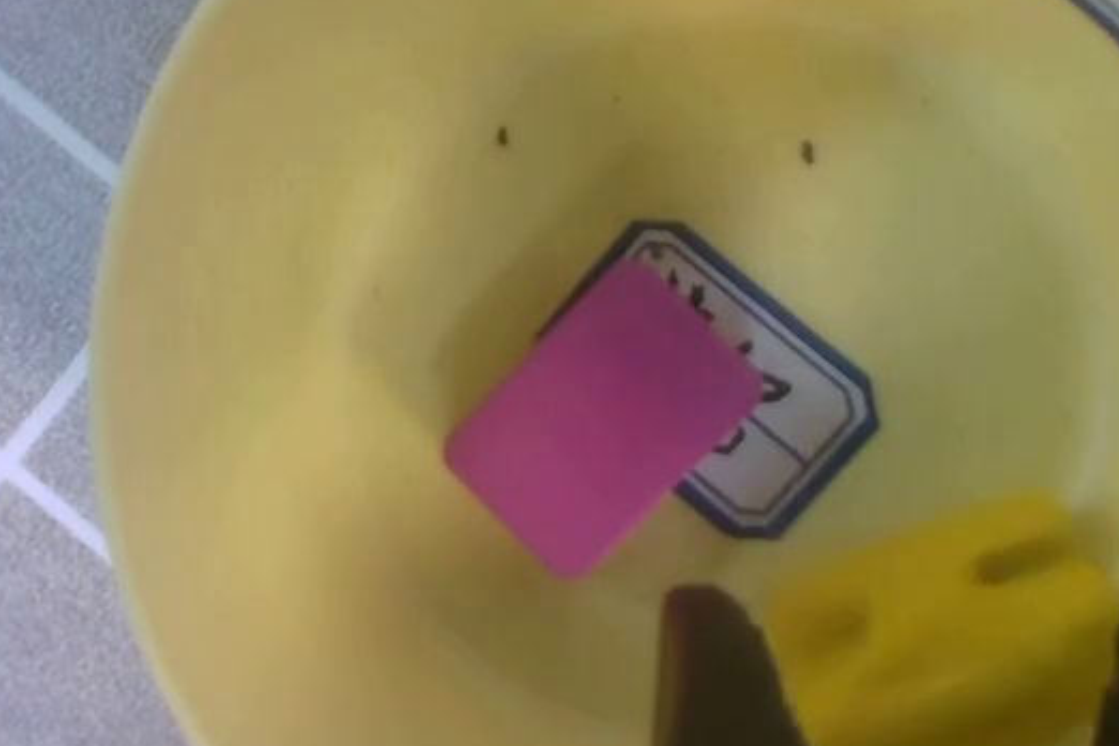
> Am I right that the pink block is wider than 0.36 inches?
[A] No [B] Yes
B
